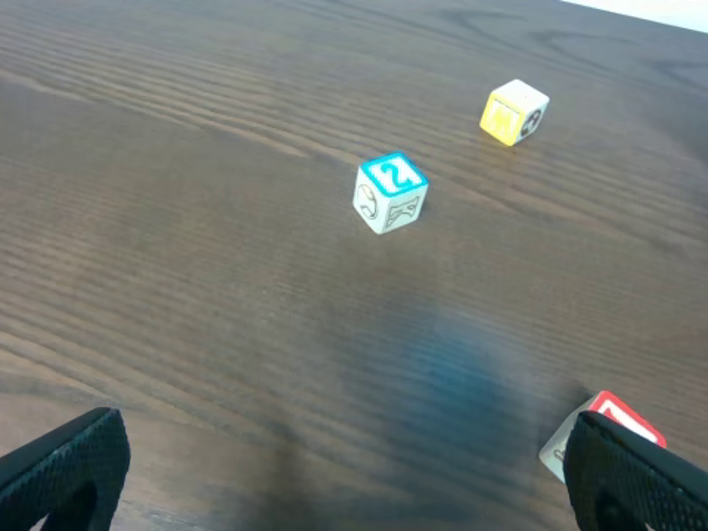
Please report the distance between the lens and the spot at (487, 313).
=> 255 millimetres
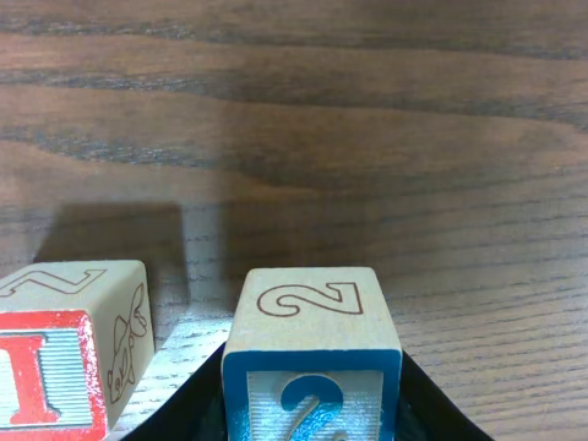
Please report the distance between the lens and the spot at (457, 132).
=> 101 millimetres
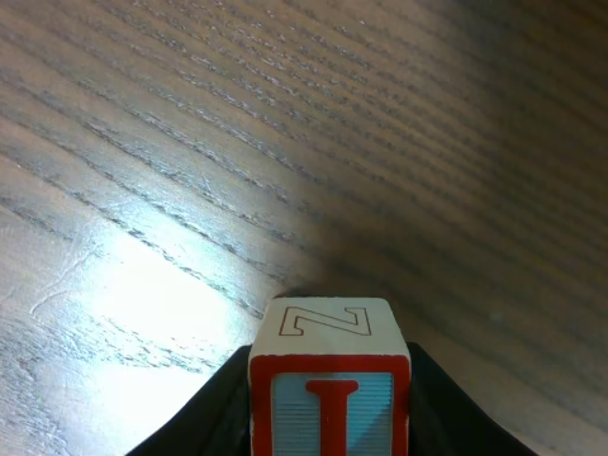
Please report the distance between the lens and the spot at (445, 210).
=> 101 millimetres
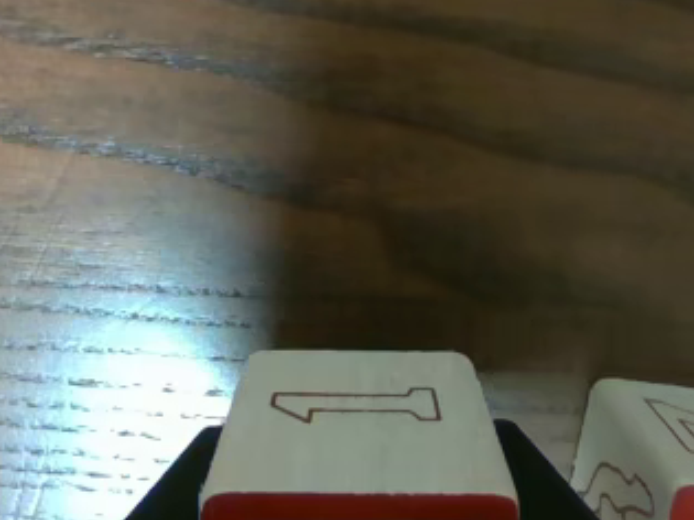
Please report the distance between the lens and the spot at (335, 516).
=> 69 millimetres
